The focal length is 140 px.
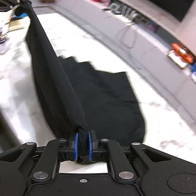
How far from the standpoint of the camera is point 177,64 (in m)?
1.289

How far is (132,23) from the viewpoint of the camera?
62.73 inches

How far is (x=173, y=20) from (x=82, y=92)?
5.050 ft

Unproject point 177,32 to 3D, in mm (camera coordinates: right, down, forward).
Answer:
(935, -753, 1365)

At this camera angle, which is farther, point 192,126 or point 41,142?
point 192,126

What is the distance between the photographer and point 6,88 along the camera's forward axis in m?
0.381

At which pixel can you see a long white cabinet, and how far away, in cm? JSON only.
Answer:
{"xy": [152, 45], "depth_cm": 141.7}

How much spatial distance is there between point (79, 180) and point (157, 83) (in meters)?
1.610

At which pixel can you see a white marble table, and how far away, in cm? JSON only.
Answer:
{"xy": [10, 76], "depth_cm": 41.3}

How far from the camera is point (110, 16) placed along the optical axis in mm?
1570

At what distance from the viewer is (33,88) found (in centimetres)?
42.0

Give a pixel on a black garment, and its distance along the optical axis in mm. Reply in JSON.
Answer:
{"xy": [100, 92], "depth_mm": 496}

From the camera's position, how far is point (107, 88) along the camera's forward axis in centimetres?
52.1

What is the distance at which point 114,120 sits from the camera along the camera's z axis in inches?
17.66

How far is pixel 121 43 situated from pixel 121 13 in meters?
0.447

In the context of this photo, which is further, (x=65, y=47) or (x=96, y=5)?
(x=96, y=5)

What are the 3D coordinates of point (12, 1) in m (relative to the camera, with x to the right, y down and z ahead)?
(-0.135, -0.160, 0.165)

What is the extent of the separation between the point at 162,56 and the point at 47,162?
5.185ft

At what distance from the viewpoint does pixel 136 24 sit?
1627mm
